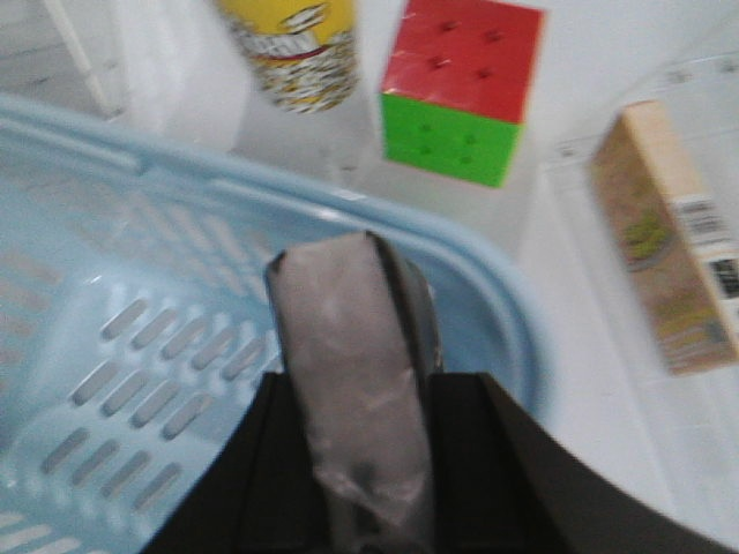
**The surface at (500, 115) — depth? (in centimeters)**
33cm or so.

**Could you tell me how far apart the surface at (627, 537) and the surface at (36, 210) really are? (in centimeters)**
Straight line: 34cm.

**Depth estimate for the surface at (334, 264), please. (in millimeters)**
About 104mm.

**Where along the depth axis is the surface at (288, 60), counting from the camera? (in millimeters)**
I'd estimate 374mm.

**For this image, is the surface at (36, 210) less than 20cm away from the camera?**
nope

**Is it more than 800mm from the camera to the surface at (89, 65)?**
nope

